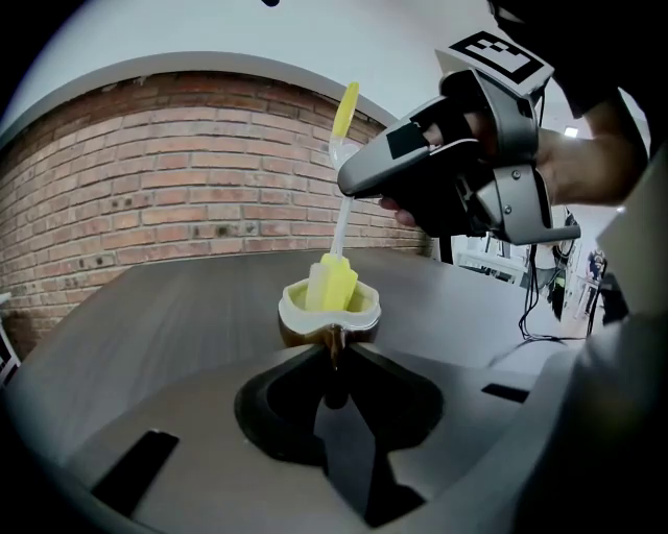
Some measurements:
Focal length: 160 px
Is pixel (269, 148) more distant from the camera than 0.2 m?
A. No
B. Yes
B

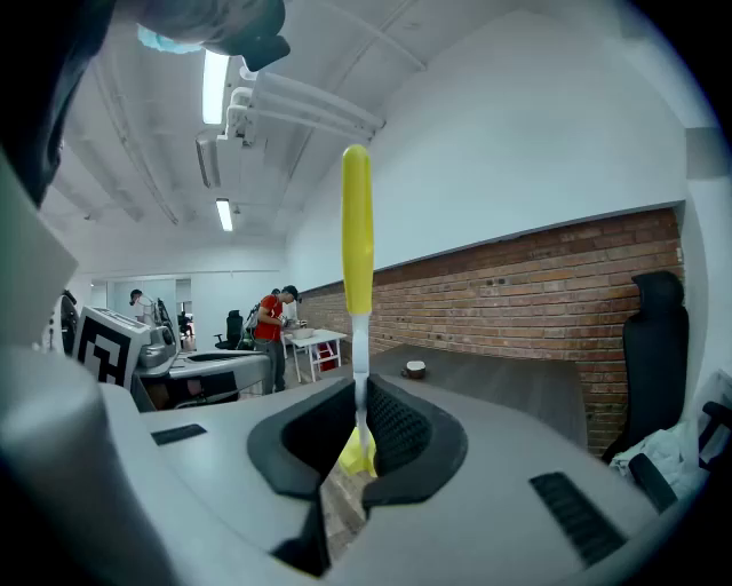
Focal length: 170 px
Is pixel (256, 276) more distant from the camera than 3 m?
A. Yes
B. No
A

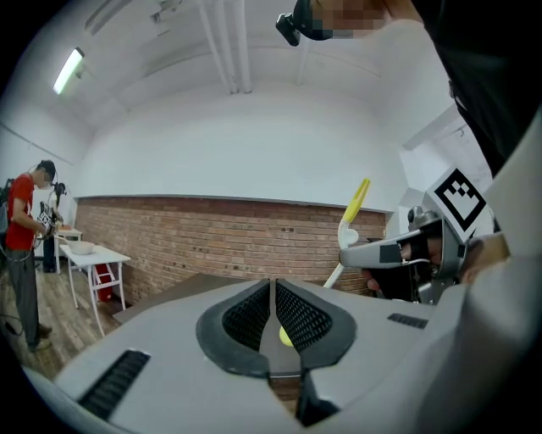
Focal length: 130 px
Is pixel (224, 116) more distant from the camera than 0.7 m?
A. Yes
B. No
A

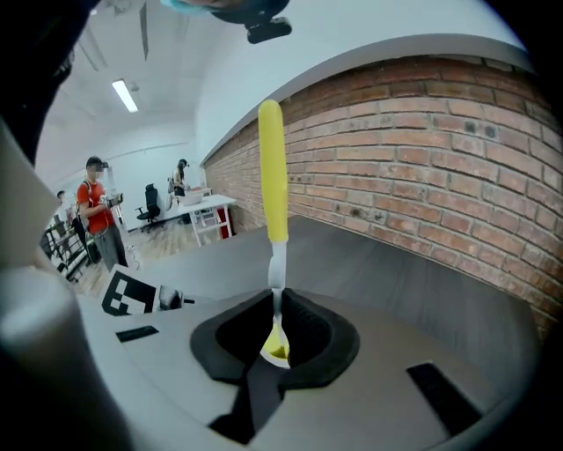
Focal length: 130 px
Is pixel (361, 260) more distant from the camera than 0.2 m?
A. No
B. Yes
B

